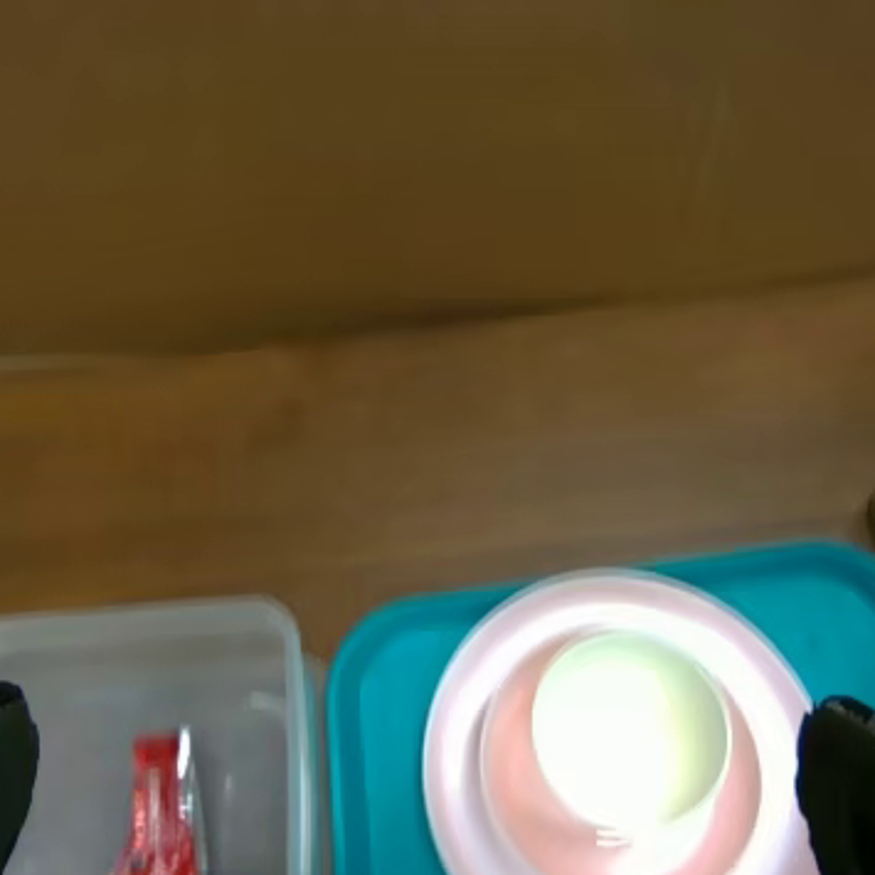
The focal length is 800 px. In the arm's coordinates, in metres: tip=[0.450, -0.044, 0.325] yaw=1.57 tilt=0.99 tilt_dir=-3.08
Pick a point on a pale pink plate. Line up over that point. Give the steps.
Pale pink plate: pixel (508, 841)
Spot straight below the gripper: (486, 869)
Gap right in the picture ≈ 0.011 m
Gap up in the picture ≈ 0.008 m
Picture right, in the arm's axes = (cos(yaw), sin(yaw)) = (cos(1.57), sin(1.57)) = (0.001, 1.000)
Picture up, in the arm's axes = (-sin(yaw), cos(yaw)) = (-1.000, 0.001)
Move = gap right × picture right + gap up × picture up = 0.011 × (0.001, 1.000) + 0.008 × (-1.000, 0.001) = (-0.008, 0.011) m
Target = tip + move = (0.450, -0.044) + (-0.008, 0.011) = (0.442, -0.033) m
Length of the move = √((-0.008)² + 0.011²) = 0.014 m
Already lined up (within 0.02 m)? 0.014 < 0.02, so yes
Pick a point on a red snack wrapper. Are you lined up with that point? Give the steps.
Red snack wrapper: pixel (163, 846)
Spot straight below the gripper: (486, 869)
Gap right in the picture ≈ -0.147 m
Gap up in the picture ≈ 0.008 m
Picture right, in the arm's axes = (cos(yaw), sin(yaw)) = (cos(1.57), sin(1.57)) = (0.001, 1.000)
Picture up, in the arm's axes = (-sin(yaw), cos(yaw)) = (-1.000, 0.001)
Move = gap right × picture right + gap up × picture up = -0.147 × (0.001, 1.000) + 0.008 × (-1.000, 0.001) = (-0.008, -0.147) m
Target = tip + move = (0.450, -0.044) + (-0.008, -0.147) = (0.442, -0.191) m
Length of the move = √((-0.008)² + (-0.147)²) = 0.147 m
Lined up (within 0.02 m)? 0.147 ≥ 0.02, so no
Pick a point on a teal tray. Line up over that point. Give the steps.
Teal tray: pixel (822, 595)
Spot straight below the gripper: (486, 869)
Gap right in the picture ≈ 0.179 m
Gap up in the picture ≈ 0.127 m
Picture right, in the arm's axes = (cos(yaw), sin(yaw)) = (cos(1.57), sin(1.57)) = (0.001, 1.000)
Picture up, in the arm's axes = (-sin(yaw), cos(yaw)) = (-1.000, 0.001)
Move = gap right × picture right + gap up × picture up = 0.179 × (0.001, 1.000) + 0.127 × (-1.000, 0.001) = (-0.127, 0.179) m
Target = tip + move = (0.450, -0.044) + (-0.127, 0.179) = (0.323, 0.135) m
Length of the move = √((-0.127)² + 0.179²) = 0.219 m
Already lined up (within 0.02 m)? 0.219 ≥ 0.02, so no
